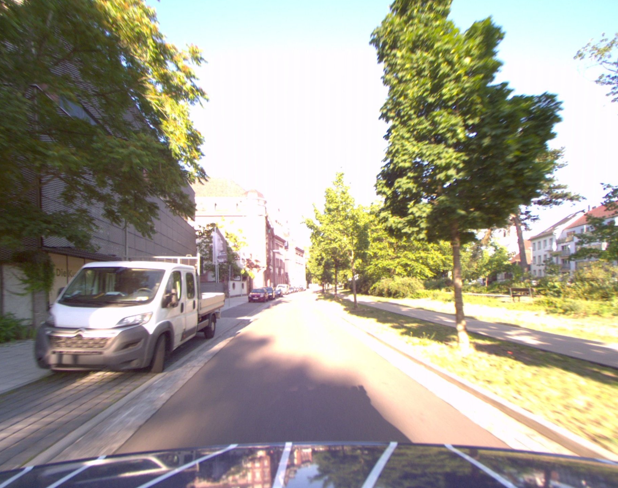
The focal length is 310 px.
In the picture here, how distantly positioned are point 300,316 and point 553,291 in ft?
89.0

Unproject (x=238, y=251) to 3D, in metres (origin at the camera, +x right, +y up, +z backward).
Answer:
(-13.39, -1.61, -57.95)

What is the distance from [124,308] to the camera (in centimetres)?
524

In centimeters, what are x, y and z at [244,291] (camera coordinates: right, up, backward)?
(-1040, -758, -4829)

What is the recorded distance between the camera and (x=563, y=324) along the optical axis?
10484mm

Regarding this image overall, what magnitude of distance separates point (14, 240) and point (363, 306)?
18.8m

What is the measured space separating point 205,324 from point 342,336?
449 cm

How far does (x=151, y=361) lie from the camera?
4.98 metres

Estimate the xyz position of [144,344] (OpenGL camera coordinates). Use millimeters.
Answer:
(-2740, -1658, -4799)

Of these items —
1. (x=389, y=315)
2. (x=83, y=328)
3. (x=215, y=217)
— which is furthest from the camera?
(x=215, y=217)

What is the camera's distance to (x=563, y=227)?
70860mm

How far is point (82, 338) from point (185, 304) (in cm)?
240

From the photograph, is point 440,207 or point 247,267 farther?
point 247,267

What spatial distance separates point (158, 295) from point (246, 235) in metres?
43.2

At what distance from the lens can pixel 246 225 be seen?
192 ft

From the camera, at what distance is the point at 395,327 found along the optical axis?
1170 centimetres

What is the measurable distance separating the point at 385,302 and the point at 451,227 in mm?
20150

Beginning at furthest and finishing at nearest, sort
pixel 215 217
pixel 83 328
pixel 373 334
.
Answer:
pixel 215 217 → pixel 373 334 → pixel 83 328

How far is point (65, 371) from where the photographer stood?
4330 millimetres

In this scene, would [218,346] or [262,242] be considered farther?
[262,242]

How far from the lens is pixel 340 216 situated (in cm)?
1705

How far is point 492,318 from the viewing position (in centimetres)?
1295

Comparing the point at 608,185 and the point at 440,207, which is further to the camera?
the point at 608,185
